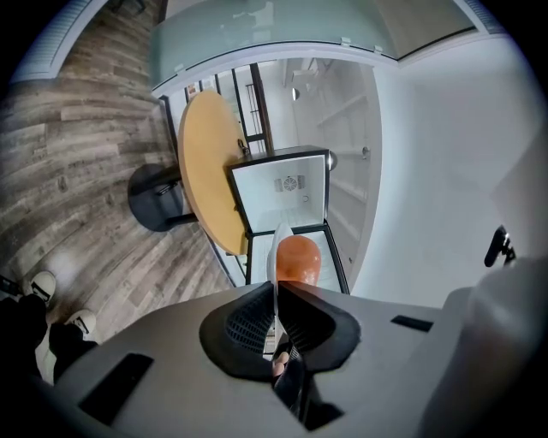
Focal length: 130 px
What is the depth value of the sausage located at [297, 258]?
11.4 cm.
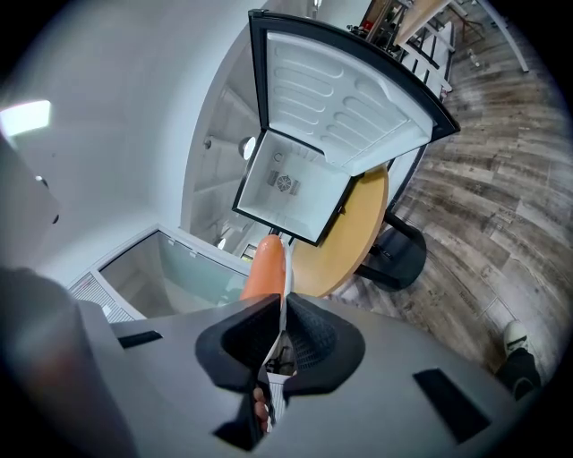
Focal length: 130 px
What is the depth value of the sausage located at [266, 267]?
12.3 cm.
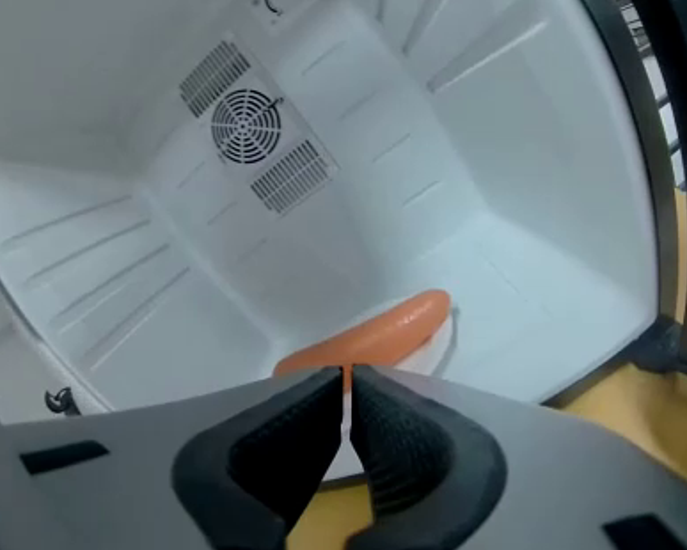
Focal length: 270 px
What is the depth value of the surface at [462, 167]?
26.6 cm.
